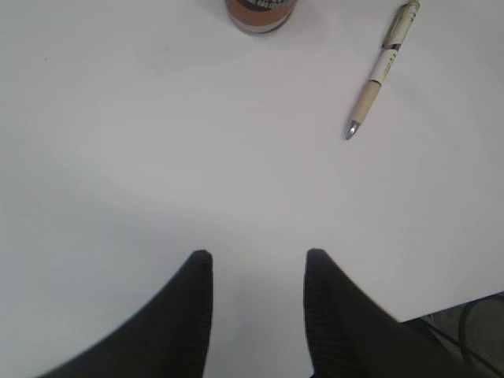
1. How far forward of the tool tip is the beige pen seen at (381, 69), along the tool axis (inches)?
The beige pen seen at (381, 69): 9.7 inches.
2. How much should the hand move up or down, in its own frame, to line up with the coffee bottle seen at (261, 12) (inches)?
Move the gripper 3.2 inches up.
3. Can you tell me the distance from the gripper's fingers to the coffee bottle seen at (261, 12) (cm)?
Approximately 22.3 centimetres.
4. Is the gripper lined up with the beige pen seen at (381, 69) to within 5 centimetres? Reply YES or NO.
NO
